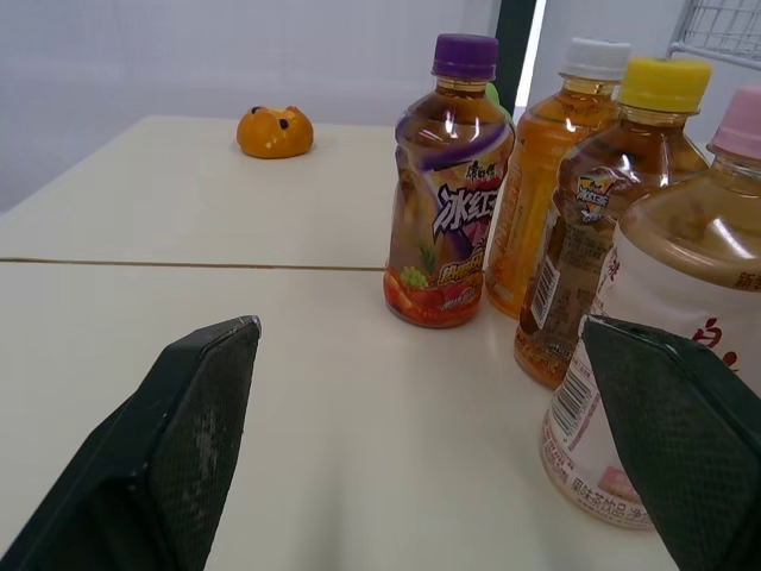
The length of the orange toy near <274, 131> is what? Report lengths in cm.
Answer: 8.4 cm
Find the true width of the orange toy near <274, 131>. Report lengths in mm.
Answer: 57 mm
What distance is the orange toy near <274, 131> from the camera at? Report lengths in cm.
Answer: 50.1 cm
